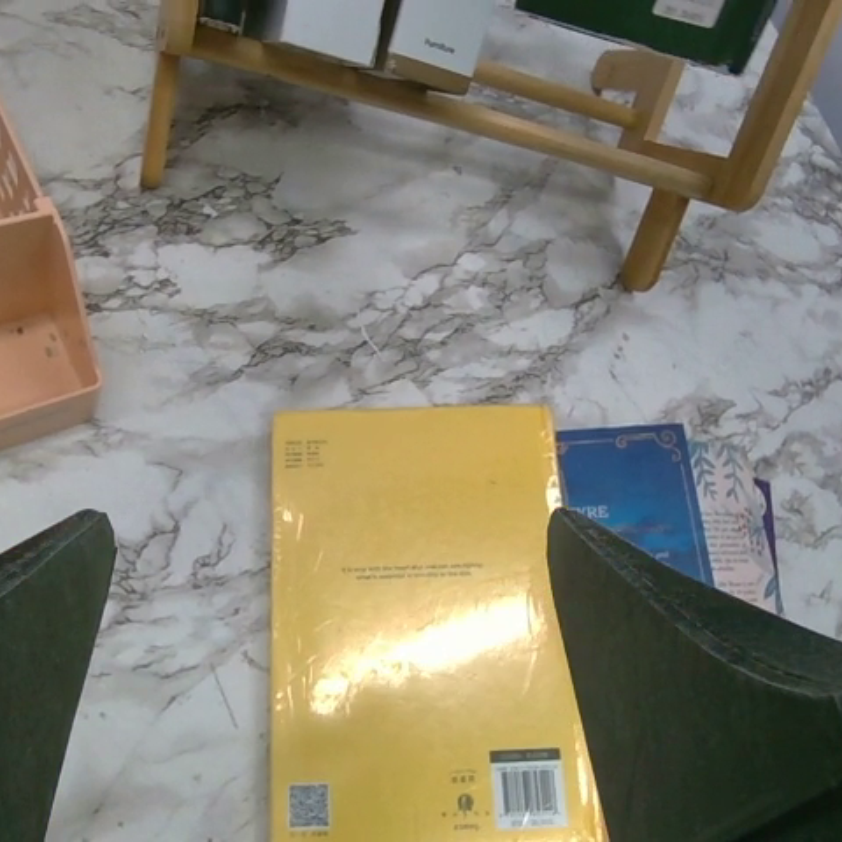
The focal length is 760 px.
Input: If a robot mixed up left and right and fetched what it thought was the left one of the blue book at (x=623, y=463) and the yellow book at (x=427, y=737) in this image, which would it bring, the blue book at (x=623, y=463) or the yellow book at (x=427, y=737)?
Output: the blue book
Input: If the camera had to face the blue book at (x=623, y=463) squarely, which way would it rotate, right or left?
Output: right
